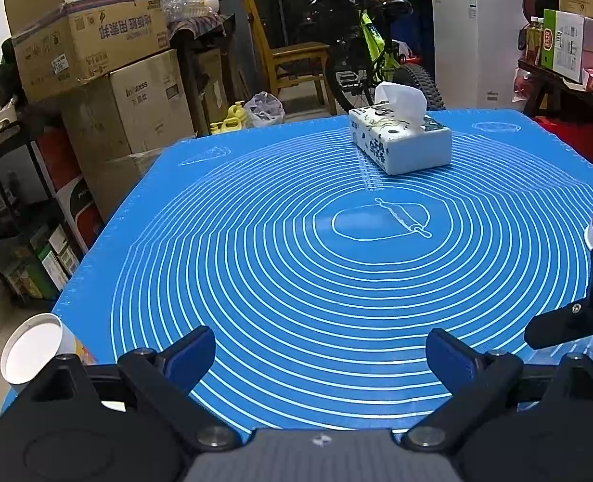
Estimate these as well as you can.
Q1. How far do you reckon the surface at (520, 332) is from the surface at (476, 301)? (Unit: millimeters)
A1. approximately 42 mm

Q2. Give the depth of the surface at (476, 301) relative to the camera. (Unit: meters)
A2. approximately 0.237 m

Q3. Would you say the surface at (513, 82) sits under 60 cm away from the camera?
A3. nope

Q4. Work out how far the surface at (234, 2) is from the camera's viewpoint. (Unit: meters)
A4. approximately 1.686 m

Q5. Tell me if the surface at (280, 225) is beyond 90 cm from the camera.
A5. nope

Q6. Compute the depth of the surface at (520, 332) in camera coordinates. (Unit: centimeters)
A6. approximately 20.6 cm

